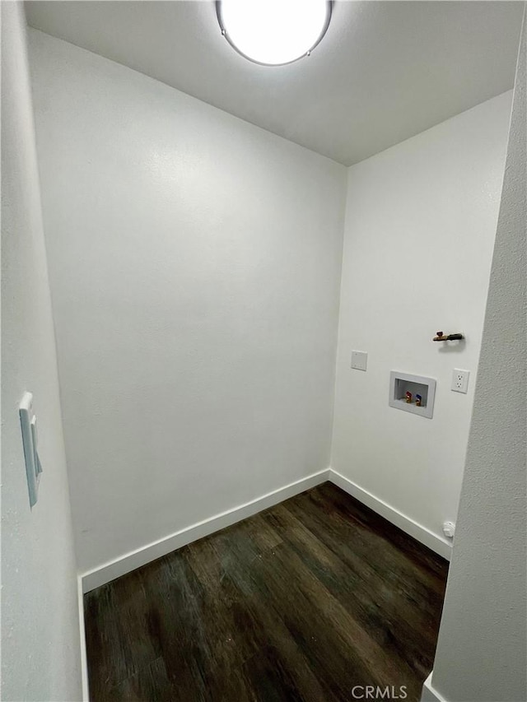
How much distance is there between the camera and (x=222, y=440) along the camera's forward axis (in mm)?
1727

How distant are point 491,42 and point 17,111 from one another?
1625mm

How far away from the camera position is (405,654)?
1.16 m

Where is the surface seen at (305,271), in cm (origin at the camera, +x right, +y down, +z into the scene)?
(29, -55, 191)

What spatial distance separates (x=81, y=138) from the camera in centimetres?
117

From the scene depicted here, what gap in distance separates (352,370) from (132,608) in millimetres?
1852

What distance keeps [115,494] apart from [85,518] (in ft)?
0.51

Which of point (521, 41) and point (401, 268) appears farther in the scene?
point (401, 268)

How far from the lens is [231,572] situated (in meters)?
1.51

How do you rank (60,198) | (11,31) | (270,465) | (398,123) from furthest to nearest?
(270,465), (398,123), (60,198), (11,31)

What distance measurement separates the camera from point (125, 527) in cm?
146

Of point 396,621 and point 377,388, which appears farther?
point 377,388

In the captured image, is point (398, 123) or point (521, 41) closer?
point (521, 41)

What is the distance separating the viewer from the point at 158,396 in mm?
1477

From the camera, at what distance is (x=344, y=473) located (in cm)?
220

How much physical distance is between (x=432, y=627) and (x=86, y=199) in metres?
2.45

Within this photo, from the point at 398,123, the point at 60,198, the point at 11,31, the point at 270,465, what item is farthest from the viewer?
the point at 270,465

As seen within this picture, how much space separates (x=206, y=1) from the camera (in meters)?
0.95

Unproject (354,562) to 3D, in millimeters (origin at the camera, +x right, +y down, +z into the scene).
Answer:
(518, 1204, 1582)

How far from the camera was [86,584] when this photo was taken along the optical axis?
4.50 ft

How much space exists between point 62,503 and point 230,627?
3.21 ft

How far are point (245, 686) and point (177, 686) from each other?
0.85 ft

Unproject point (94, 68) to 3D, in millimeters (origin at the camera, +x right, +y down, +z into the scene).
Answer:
(-708, -1182, 1164)
